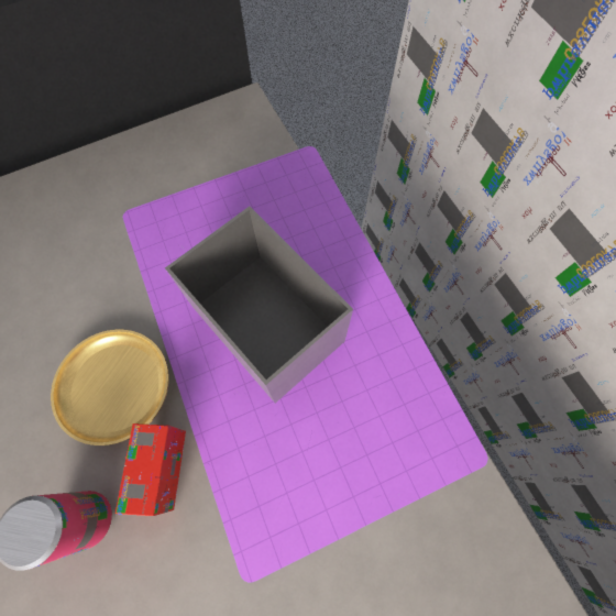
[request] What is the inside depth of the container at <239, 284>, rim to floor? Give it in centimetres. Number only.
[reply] 12.6
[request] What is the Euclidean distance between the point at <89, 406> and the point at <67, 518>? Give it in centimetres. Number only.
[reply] 17.2
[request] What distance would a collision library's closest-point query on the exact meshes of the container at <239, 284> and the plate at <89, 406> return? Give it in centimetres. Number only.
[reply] 7.2
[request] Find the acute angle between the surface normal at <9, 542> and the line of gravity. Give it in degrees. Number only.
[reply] 0
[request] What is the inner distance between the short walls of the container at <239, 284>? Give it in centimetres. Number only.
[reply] 18.1
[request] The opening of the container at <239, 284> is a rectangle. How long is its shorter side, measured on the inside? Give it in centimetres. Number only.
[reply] 12.3
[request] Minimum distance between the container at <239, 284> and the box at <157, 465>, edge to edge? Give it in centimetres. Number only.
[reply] 11.2
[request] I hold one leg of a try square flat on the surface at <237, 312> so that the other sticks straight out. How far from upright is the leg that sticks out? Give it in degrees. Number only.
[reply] 0
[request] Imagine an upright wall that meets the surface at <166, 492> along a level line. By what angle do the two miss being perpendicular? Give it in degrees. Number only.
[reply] 90
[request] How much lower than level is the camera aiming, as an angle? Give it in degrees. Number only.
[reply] 69
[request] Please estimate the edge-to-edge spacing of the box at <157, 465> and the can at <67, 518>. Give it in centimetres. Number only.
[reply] 3.3
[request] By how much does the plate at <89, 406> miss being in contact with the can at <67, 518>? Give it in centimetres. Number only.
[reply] 5.4
